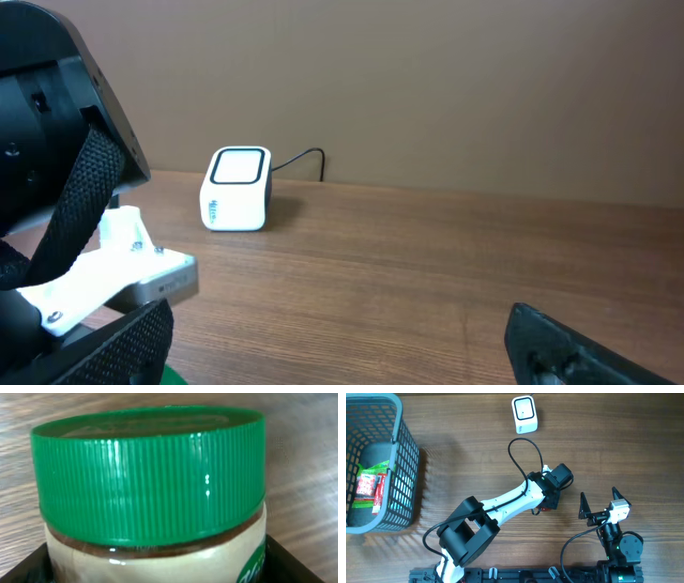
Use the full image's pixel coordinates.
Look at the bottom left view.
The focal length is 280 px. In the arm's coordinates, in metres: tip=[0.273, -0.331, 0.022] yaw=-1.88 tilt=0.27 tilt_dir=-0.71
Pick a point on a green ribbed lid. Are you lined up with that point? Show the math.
Green ribbed lid: at (148, 475)
Going straight down, the gripper lands at: (153, 513)
Error right in the picture: about -0.006 m
Error up in the picture: about 0.035 m
Picture right, in the arm's axes = (cos(yaw), sin(yaw)) = (cos(-1.88), sin(-1.88)) = (-0.304, -0.953)
Picture up, in the arm's axes = (-sin(yaw), cos(yaw)) = (0.953, -0.304)
Move = error right * picture right + error up * picture up = -0.006 * (-0.304, -0.953) + 0.035 * (0.953, -0.304) = (0.035, -0.005) m
Target = tip + move = (0.273, -0.331) + (0.035, -0.005) = (0.308, -0.336) m
Length of the move = sqrt(0.035^2 + (-0.005)^2) = 0.035 m
Lined up (within 0.02 m)? 0.035 >= 0.02, so no
